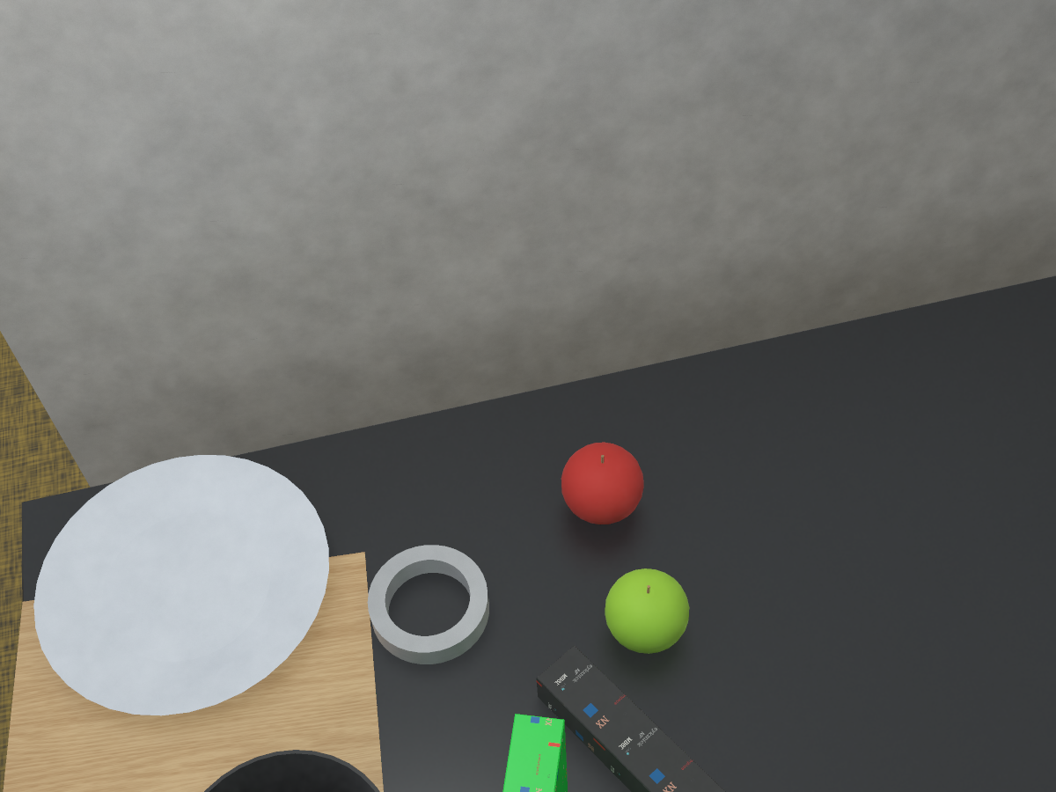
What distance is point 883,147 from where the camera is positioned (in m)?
1.45

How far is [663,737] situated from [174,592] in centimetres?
46.5

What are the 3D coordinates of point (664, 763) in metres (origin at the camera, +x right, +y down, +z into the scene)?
(0.109, 0.293, 1.031)

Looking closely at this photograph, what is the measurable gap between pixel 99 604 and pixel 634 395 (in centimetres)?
54.8

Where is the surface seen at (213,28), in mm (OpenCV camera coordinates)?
(-275, -321, 1128)

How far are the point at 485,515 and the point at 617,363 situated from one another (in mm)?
479

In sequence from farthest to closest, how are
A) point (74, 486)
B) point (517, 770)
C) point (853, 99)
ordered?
point (74, 486)
point (853, 99)
point (517, 770)

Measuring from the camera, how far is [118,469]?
1576 mm

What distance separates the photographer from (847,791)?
1.05 metres

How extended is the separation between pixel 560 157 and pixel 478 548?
1.392 ft

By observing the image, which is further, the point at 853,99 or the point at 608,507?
the point at 853,99

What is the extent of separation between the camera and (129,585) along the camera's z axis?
1189 millimetres

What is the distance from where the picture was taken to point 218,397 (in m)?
1.51

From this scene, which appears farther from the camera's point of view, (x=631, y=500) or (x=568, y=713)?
(x=631, y=500)

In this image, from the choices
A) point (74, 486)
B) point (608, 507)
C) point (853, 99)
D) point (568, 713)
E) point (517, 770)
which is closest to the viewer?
point (517, 770)

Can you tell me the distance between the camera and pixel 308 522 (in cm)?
120.7

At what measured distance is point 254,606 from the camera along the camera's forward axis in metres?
1.17

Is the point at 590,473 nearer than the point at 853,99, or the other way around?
the point at 590,473

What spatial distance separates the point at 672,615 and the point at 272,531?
387 mm

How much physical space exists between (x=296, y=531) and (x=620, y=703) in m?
0.35

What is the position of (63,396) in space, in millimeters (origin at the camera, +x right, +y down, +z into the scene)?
(-522, 0, 1450)

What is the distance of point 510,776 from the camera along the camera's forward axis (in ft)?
2.92

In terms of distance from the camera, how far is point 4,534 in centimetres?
230.4
